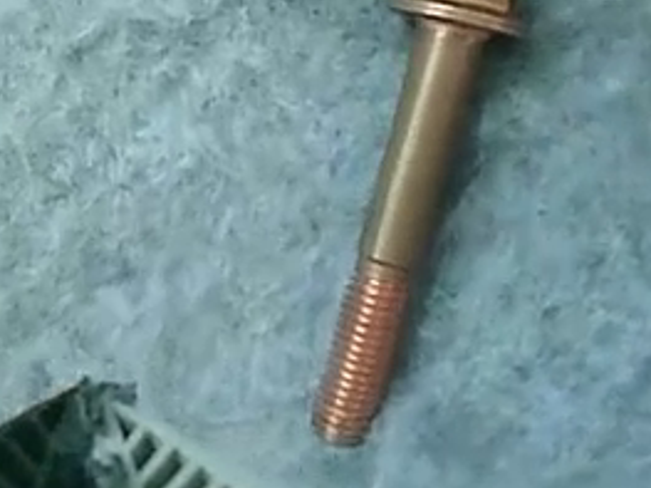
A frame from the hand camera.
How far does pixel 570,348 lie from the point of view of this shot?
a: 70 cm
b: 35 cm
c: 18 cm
c
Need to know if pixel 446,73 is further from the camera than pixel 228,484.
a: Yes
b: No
a
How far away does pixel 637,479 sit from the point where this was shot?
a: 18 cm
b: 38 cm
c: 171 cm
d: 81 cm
a
